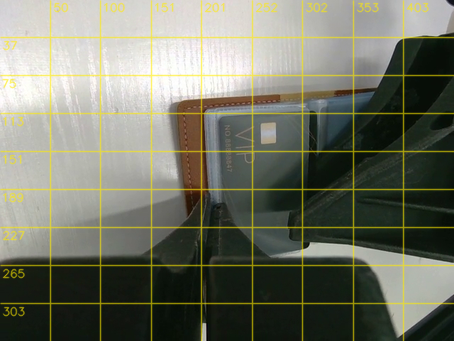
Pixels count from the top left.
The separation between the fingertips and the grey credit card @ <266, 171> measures 0.034 m.
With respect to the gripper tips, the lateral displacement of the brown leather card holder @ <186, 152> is 0.015 m to the left.
